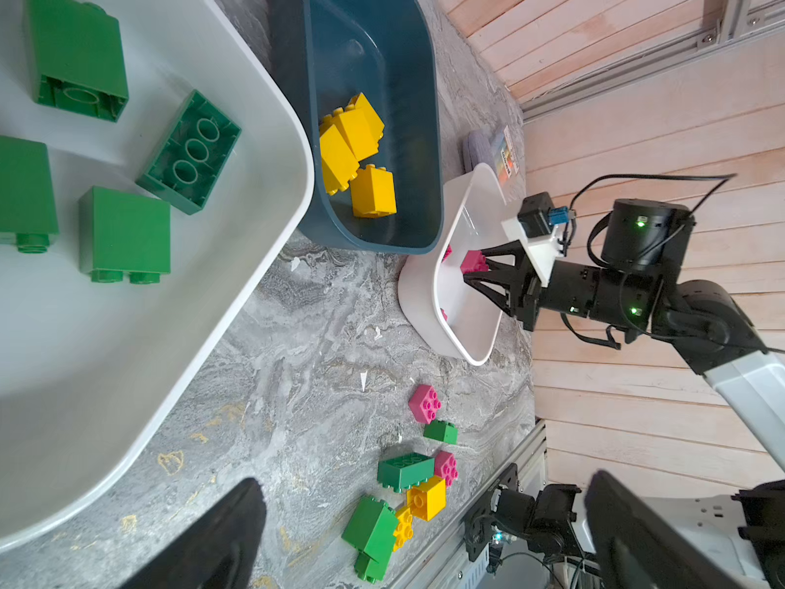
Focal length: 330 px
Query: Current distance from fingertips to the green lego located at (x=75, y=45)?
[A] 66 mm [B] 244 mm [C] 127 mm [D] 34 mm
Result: [B] 244 mm
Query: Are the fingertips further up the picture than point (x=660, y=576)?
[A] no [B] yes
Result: [B] yes
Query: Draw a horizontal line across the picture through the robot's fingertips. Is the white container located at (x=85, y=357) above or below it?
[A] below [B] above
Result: [B] above
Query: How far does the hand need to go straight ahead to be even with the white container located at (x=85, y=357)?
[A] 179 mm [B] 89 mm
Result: [B] 89 mm
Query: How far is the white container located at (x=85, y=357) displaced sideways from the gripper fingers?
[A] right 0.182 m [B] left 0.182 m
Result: [B] left 0.182 m
